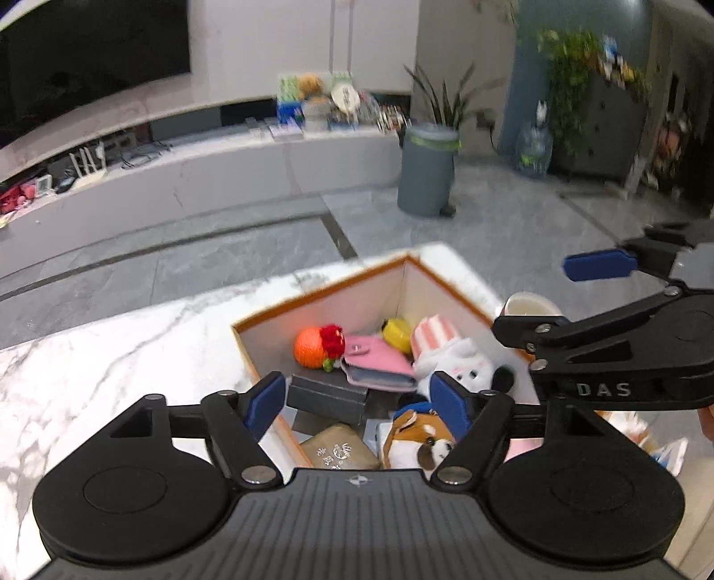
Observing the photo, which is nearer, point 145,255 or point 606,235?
point 145,255

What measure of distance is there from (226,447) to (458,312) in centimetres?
30.6

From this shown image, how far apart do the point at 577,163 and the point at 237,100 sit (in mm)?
2367

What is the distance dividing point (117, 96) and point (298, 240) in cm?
122.7

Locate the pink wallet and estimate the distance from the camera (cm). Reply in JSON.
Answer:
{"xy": [375, 362], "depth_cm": 33.4}

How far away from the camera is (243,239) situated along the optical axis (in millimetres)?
1308

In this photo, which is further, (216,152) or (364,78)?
(364,78)

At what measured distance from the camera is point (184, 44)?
1003 millimetres

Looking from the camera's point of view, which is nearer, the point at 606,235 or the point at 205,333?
the point at 205,333

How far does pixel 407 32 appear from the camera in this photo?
4.516ft

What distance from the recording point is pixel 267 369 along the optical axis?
0.349 metres

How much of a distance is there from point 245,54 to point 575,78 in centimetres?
211.2

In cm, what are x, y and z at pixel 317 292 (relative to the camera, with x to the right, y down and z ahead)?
(-4.0, -0.7, 32.9)

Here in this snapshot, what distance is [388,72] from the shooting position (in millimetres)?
1524

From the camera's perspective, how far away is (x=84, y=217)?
1.178 m

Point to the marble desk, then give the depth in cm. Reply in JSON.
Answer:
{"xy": [112, 357], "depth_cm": 37.8}

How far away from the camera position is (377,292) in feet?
1.265

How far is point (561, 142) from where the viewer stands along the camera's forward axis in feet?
6.432

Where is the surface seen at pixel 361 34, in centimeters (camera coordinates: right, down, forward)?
(1.9, -136.8, 132.3)
